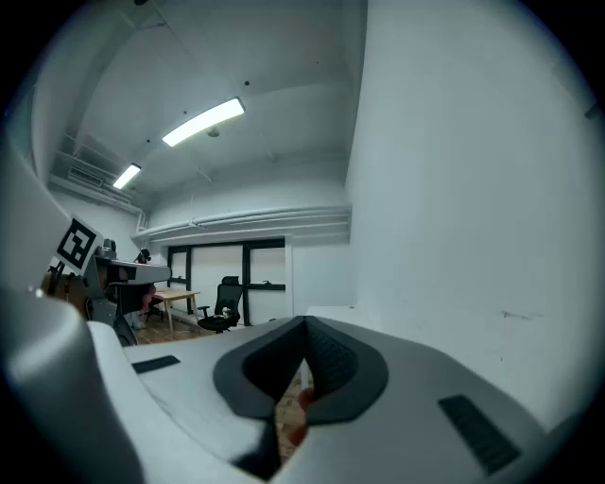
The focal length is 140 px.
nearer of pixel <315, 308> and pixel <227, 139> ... pixel <315, 308>
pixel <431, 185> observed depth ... 0.38 meters
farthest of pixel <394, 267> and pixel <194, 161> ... pixel <194, 161>
